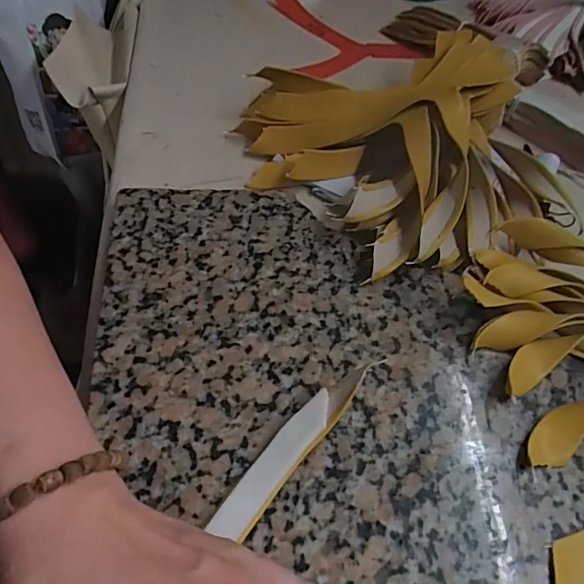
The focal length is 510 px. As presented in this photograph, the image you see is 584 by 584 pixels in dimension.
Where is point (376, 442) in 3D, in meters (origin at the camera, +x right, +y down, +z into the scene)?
(0.047, 0.083, 0.280)

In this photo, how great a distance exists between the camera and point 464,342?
0.327 meters

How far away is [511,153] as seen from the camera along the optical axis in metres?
0.429

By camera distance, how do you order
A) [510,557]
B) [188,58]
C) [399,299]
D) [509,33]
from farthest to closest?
[188,58]
[509,33]
[399,299]
[510,557]

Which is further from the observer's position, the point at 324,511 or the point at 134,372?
the point at 134,372

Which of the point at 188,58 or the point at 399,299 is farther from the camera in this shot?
the point at 188,58

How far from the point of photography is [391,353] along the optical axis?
316 mm

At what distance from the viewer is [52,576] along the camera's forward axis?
169 millimetres

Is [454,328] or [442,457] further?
[454,328]

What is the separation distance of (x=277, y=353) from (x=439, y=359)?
0.338 ft

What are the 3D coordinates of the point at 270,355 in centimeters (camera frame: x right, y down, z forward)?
(-1.3, 3.8, 30.6)

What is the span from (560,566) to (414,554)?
0.073 m

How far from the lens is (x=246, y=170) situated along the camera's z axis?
17.05 inches

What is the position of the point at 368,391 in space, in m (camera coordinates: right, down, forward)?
(0.045, 0.059, 0.299)

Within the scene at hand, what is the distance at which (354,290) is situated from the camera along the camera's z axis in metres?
0.344

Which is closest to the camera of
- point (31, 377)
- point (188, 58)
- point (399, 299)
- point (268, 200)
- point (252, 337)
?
point (31, 377)

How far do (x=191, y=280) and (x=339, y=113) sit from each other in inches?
7.86

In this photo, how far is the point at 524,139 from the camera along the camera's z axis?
500 mm

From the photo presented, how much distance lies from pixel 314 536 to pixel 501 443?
0.396 ft

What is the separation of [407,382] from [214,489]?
0.129 m

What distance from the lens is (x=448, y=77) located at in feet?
1.579

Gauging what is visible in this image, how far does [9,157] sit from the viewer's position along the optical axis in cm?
84.6

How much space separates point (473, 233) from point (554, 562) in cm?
20.8
